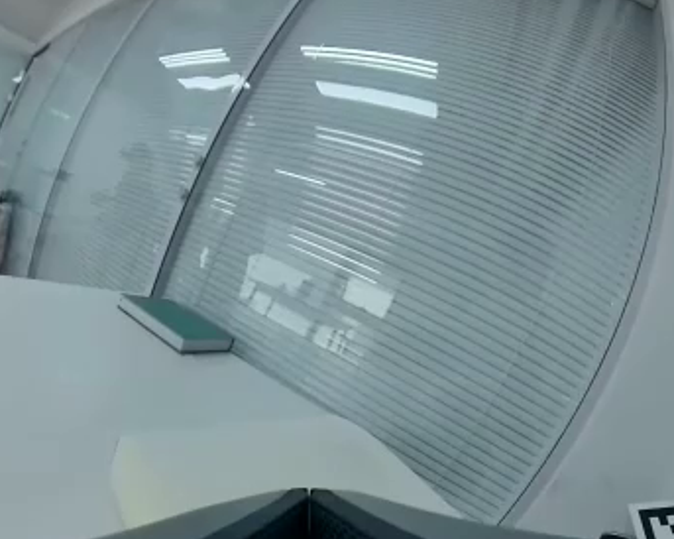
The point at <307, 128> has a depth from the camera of 0.75 m.
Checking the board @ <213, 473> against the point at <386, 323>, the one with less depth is the board @ <213, 473>.
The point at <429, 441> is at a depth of 0.52 m.
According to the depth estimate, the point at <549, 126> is 0.59 m from the camera.
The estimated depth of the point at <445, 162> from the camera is 0.64 m.
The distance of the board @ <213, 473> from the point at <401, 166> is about 0.66 m.
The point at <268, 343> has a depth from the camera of 0.66 m.
